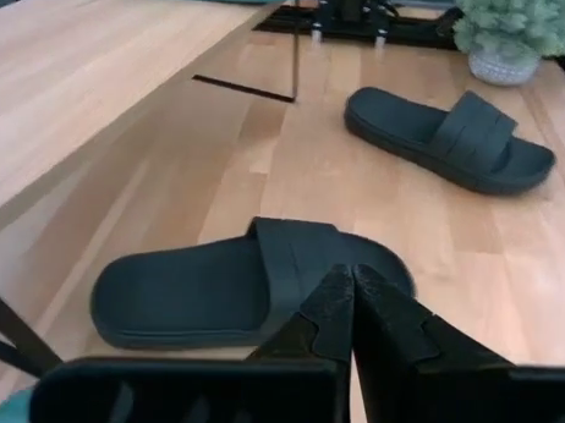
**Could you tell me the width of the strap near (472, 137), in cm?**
I'd put it at 6.6 centimeters.

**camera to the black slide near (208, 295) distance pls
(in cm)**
I'd say 28.7 centimeters.

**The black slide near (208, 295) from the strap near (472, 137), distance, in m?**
Looks like 0.302 meters.

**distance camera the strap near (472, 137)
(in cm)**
The camera is 40.4 centimeters from the strap near (472, 137).

